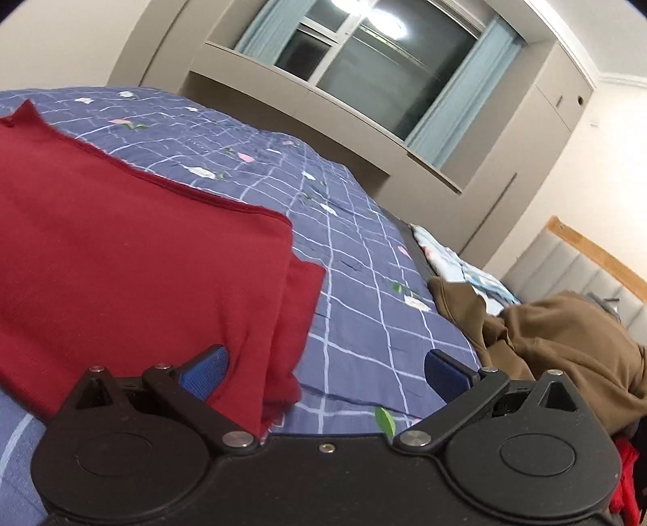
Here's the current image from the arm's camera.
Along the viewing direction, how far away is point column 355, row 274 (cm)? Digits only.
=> 36.9
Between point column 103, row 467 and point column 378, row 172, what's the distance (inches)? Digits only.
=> 74.5
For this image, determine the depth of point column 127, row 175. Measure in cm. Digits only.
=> 23.8
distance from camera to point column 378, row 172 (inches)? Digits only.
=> 69.3
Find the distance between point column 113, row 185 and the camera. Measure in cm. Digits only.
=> 20.8
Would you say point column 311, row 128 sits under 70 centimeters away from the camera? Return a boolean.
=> false
